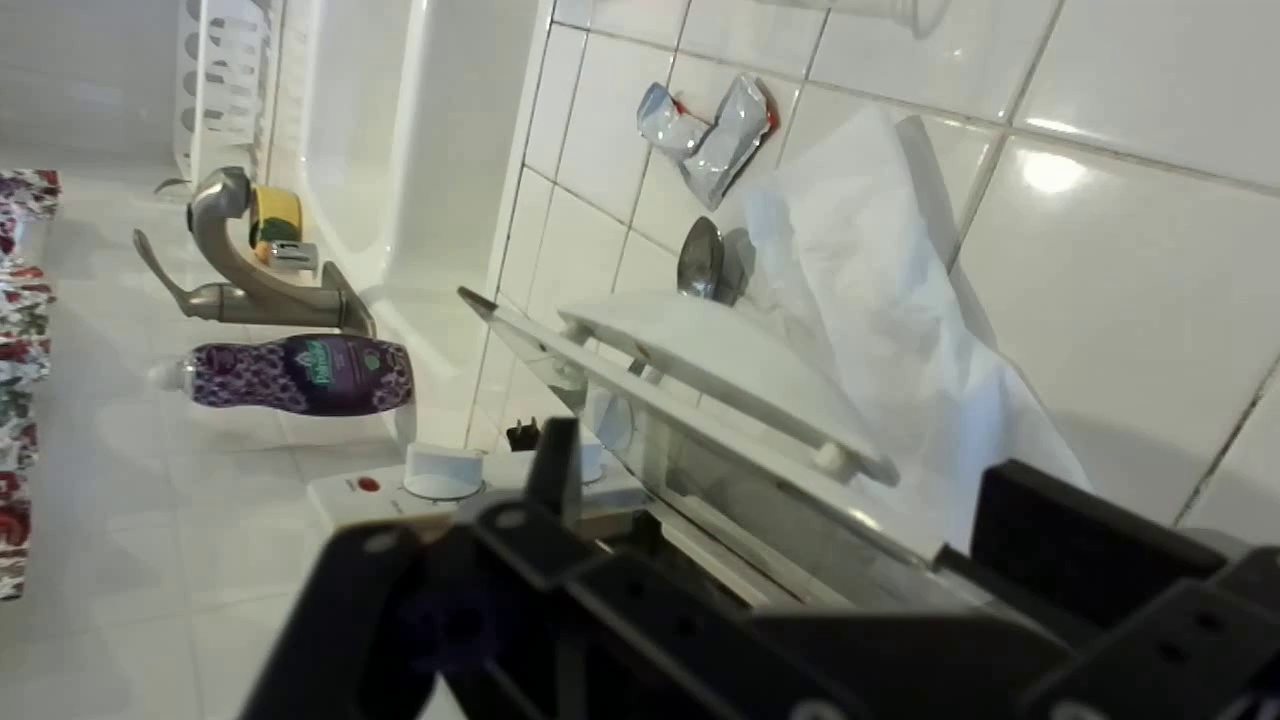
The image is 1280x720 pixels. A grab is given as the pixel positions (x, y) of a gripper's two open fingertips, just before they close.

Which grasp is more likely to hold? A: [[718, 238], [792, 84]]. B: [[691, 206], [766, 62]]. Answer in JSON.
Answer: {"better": "B", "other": "slips"}

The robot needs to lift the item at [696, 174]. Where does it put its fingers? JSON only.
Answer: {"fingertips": [[675, 212], [730, 75]]}

